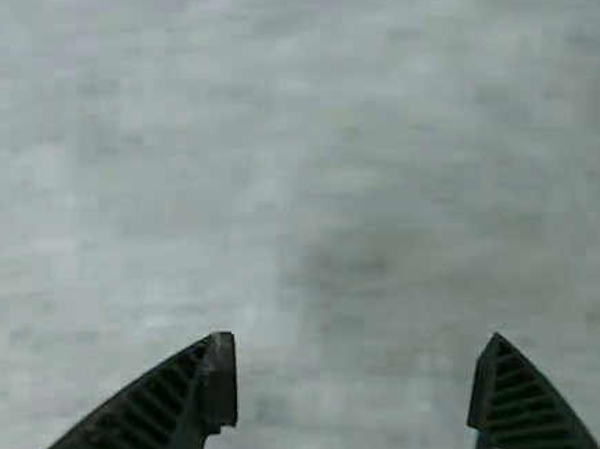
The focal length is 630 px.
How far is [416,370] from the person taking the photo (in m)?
0.154

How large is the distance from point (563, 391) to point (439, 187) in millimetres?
61

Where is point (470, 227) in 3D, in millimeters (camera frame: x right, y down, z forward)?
(38, 1, 146)

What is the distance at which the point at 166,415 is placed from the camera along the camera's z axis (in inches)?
3.98

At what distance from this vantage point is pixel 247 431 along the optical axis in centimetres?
15.6

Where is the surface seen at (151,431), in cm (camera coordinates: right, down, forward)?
(-2.3, 3.3, 9.7)

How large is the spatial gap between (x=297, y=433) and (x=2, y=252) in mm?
84

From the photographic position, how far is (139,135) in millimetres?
137

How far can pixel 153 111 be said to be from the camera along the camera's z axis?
0.444 feet

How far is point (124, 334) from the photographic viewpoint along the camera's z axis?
0.148 m

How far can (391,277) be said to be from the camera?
14.8 cm

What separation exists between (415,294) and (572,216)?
0.039 metres

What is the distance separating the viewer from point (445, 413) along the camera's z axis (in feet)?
0.517

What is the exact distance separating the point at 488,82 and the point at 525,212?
0.030 metres

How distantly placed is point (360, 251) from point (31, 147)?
77mm

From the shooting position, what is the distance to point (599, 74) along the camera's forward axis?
5.44 inches

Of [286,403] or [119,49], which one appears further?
[286,403]

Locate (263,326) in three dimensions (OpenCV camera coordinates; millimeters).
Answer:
(-9, 24, 149)

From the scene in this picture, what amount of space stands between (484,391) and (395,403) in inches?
2.00

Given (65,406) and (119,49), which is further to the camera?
(65,406)
